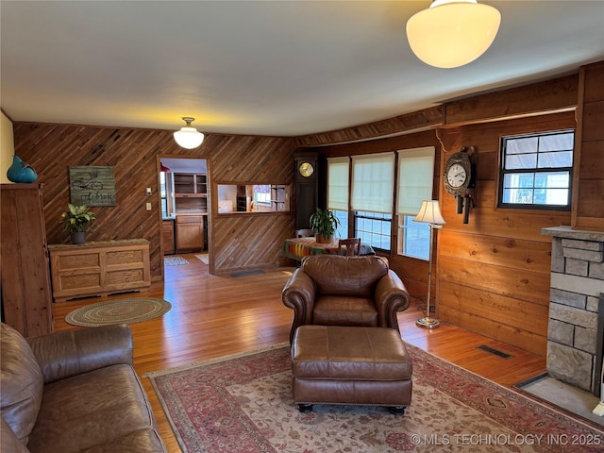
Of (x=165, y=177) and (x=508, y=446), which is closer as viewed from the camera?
(x=508, y=446)

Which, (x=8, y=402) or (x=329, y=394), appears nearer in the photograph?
(x=8, y=402)

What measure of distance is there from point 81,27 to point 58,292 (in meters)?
4.25

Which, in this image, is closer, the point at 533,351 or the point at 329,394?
the point at 329,394

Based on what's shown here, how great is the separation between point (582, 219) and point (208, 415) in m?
3.17

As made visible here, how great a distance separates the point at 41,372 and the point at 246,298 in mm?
3467

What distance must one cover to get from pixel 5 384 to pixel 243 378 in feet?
5.80

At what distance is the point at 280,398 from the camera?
2869 millimetres

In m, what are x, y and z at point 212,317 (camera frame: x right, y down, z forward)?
(-1.08, 1.11, 4.70)

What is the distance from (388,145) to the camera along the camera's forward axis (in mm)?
5883

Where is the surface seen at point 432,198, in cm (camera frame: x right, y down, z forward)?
(175, -37, 517)

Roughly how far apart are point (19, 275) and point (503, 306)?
4639 mm

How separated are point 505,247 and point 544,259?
15.2 inches

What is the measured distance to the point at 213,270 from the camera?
7062mm

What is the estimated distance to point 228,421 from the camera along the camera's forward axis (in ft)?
8.54

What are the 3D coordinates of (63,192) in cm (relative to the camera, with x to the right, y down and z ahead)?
(-358, -50, 580)

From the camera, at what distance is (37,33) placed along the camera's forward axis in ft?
7.47

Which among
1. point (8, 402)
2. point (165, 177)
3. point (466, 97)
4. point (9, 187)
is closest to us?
point (8, 402)

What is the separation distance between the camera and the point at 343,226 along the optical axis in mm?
7125

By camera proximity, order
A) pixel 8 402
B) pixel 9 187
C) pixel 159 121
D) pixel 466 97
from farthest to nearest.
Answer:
1. pixel 159 121
2. pixel 466 97
3. pixel 9 187
4. pixel 8 402

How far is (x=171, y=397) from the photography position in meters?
2.88

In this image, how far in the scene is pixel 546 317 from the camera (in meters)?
3.61

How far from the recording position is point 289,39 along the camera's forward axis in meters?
2.38
